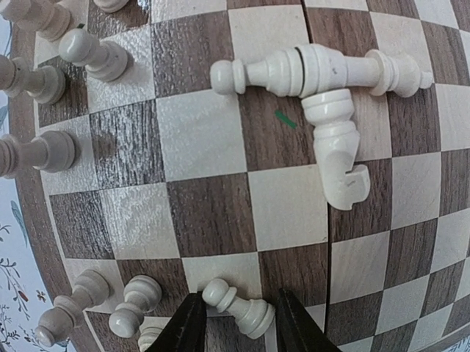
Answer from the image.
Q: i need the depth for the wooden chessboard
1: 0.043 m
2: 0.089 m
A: 2
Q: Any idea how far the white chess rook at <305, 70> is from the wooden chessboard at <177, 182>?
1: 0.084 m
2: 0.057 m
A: 2
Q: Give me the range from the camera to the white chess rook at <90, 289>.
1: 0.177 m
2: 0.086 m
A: 2
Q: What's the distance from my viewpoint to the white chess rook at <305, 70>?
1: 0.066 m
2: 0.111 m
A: 1
